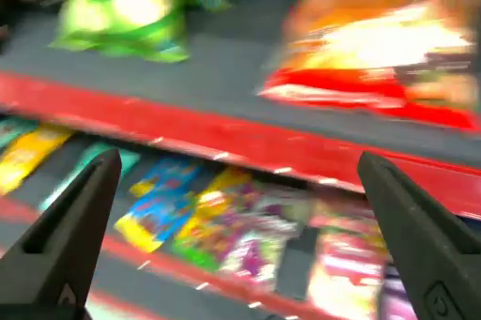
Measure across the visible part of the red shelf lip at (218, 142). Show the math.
Actual span ≈ 4.1 cm
Edge pixels: (215, 159), (224, 117)
Apparent span = √((224 − 215)² + (159 − 117)²) = 43 px
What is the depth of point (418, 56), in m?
0.242
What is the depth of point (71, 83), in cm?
33.2
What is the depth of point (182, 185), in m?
0.694
